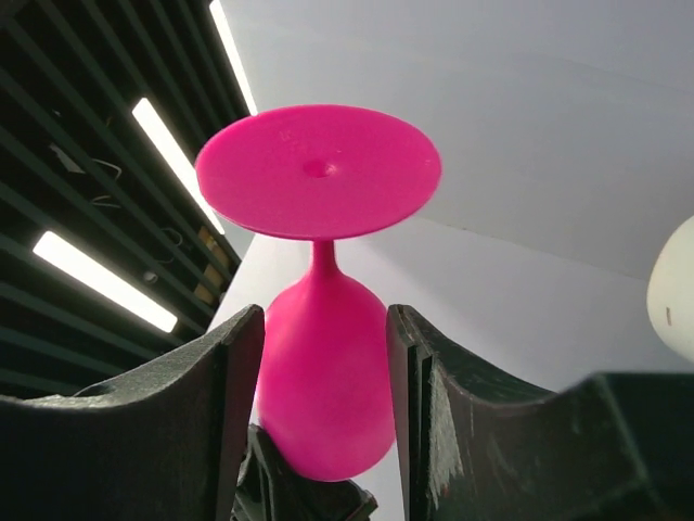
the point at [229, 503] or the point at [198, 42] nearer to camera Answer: The point at [229, 503].
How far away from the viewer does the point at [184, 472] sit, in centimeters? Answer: 7.2 cm.
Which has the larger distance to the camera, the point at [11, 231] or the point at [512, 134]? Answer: The point at [11, 231].
